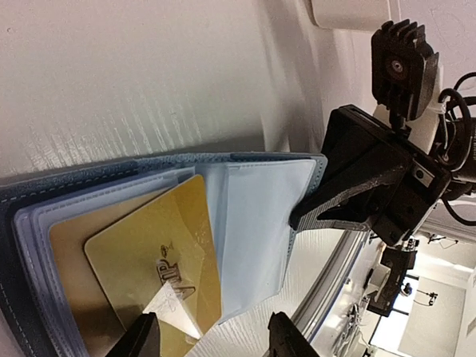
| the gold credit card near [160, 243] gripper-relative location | 19 mm left / 28 mm up / 16 mm forward |
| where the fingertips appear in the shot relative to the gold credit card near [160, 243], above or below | below |
